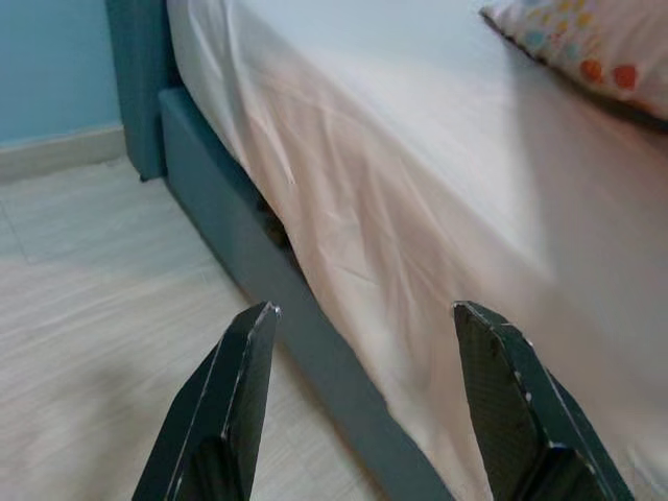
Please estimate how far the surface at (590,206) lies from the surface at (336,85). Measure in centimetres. Just about 24.2 centimetres.
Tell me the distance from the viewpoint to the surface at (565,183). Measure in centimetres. The surface at (565,183) sits about 36.6 centimetres away.
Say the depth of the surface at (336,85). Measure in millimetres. 390 millimetres or so.
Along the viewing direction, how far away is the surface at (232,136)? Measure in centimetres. Maybe 49.8 centimetres.
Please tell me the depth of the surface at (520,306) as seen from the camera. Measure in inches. I'd say 12.0 inches.
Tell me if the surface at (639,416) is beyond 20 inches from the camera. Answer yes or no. no
